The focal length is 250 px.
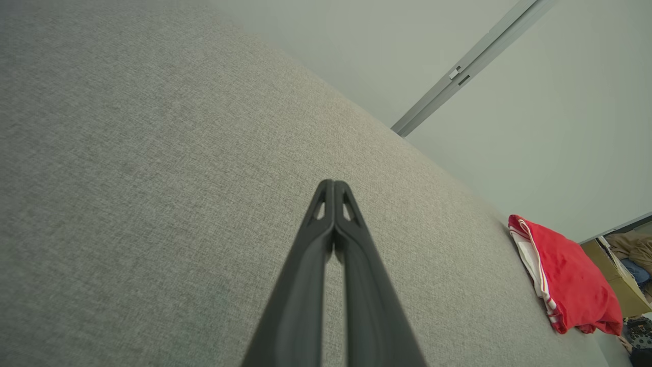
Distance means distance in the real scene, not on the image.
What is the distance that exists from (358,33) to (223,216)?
651 mm

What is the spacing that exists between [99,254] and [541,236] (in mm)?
602

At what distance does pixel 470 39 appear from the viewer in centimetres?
63.6

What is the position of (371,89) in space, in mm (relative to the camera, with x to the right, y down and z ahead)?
(137, -266, 755)

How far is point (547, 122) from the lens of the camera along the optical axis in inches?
29.36

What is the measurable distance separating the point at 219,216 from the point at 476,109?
82.6 centimetres

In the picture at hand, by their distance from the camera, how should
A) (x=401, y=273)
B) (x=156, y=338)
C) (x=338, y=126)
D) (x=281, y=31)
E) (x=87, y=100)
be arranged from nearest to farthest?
(x=156, y=338) → (x=87, y=100) → (x=401, y=273) → (x=338, y=126) → (x=281, y=31)

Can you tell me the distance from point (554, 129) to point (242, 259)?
0.991 meters

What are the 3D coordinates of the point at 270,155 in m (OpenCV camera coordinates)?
(-0.050, -0.020, 0.225)

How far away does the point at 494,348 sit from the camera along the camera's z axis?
25.1 cm

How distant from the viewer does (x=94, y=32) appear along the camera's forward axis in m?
0.196

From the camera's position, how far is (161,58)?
22.1cm

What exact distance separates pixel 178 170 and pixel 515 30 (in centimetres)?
81.2

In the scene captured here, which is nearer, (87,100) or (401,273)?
(87,100)

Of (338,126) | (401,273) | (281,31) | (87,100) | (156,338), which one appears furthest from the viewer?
(281,31)

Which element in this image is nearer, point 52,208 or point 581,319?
point 52,208

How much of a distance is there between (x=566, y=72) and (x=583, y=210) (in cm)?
62.5

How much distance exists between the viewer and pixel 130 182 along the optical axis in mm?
148

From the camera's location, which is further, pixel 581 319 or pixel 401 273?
pixel 581 319

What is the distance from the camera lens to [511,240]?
18.00 inches

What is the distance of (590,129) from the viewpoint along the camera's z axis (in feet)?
2.419

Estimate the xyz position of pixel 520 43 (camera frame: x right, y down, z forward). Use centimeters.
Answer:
(50.3, -35.0, 62.7)

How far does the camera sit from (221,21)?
0.329m
